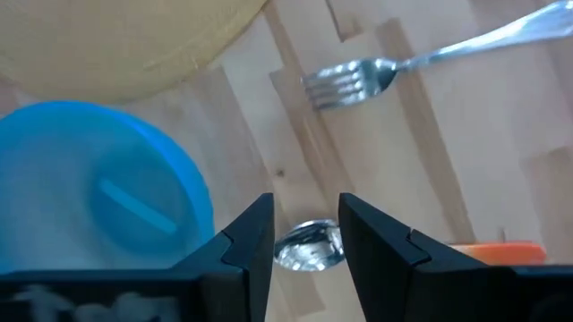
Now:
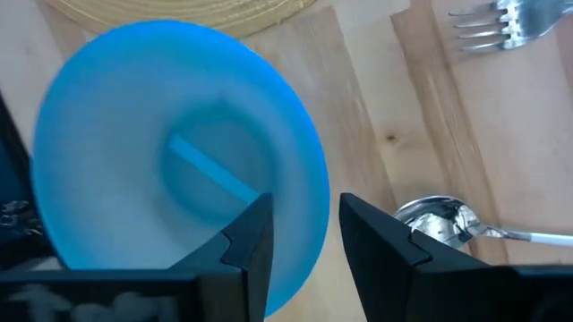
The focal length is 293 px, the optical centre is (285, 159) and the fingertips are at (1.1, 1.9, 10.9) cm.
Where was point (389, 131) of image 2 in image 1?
[279, 168]
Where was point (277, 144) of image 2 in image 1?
[186, 183]
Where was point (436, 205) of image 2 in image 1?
[314, 228]
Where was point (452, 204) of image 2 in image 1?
[327, 227]
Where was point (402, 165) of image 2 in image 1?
[291, 195]
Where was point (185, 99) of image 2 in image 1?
[104, 150]
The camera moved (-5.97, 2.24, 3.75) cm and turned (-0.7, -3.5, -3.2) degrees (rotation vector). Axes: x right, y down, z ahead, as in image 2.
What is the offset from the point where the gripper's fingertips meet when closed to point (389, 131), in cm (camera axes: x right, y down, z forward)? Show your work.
Match in image 1: (279, 168)
Lens distortion: small
Without the rotation = (279, 168) rotated by (0.7, 3.5, 3.2) degrees = (297, 165)
Disparity in x = 297 - 389 = -92 px
Pixels from centre = 297 - 285 = 12 px
Depth = (focal length · move right - pixels from centre · move ahead) / disparity = (293 · (-5.97) - 12 · 3.75) / (-92) = (-1749.21 - 45) / (-92) = -1794.21 / (-92) = 19.5 cm
Right of the camera = (x - centre x) · depth / focal length = (389 - 285) · 19.5 / 293 = 6.9 cm
Down from the camera = (y - centre y) · depth / focal length = (131 - 159) · 19.5 / 293 = -1.9 cm
Offset = (right, down, depth) - fingertips = (6.9, -1.9, 19.5) - (1.1, 1.9, 10.9) = (5.8, -3.8, 8.6) cm
Between the fingers? no
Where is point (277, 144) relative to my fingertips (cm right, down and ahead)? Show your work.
Match in image 1: (186, 183)
Lens distortion: small
Without the rotation = (186, 183) rotated by (0.7, 3.5, 3.2) degrees = (205, 174)
Disparity in x = 205 - 277 = -72 px
Pixels from centre = 205 - 285 = -80 px
Depth = (focal length · move right - pixels from centre · move ahead) / disparity = (293 · (-5.97) - (-80) · 3.75) / (-72) = (-1749.21 - (-300)) / (-72) = -1449.21 / (-72) = 20.1 cm
Right of the camera = (x - centre x) · depth / focal length = (277 - 285) · 20.1 / 293 = -0.5 cm
Down from the camera = (y - centre y) · depth / focal length = (144 - 159) · 20.1 / 293 = -1.0 cm
Offset = (right, down, depth) - fingertips = (-0.5, -1.0, 20.1) - (1.1, 1.9, 10.9) = (-1.6, -2.9, 9.2) cm
Between the fingers? no
